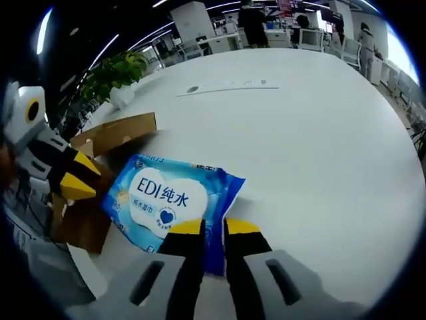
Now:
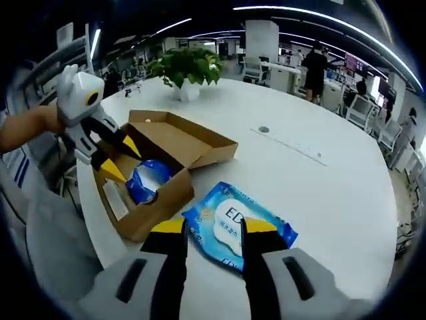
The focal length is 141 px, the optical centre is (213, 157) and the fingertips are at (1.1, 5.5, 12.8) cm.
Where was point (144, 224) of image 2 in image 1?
[83, 230]
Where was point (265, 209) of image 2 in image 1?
[181, 162]
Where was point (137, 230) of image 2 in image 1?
[81, 238]
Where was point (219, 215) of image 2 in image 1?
[132, 192]
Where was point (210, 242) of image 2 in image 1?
[132, 229]
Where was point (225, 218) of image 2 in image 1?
[138, 193]
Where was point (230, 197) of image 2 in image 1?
[143, 167]
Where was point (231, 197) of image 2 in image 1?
[144, 167]
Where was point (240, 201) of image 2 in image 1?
[153, 167]
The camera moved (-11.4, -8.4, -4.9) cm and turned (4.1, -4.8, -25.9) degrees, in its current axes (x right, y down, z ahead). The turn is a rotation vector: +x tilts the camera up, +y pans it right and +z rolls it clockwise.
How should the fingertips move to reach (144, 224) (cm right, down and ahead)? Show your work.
Same point in image 1: (83, 230)
Lens distortion: too large to triangulate
Depth ~ 19.1 cm
Right of the camera ~ -11.3 cm
Down from the camera ~ 10.9 cm
Offset = (right, down, depth) - fingertips = (-11.3, 10.9, 19.1) - (1.1, 5.5, 12.8) = (-12.4, 5.4, 6.3) cm
Between the fingers? no
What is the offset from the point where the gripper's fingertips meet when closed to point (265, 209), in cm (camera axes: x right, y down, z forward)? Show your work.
Same point in image 1: (181, 162)
Lens distortion: too large to triangulate
Depth ~ 21.6 cm
Right of the camera ~ 8.9 cm
Down from the camera ~ 8.8 cm
Offset = (right, down, depth) - fingertips = (8.9, 8.8, 21.6) - (1.1, 5.5, 12.8) = (7.8, 3.3, 8.8) cm
Between the fingers? no
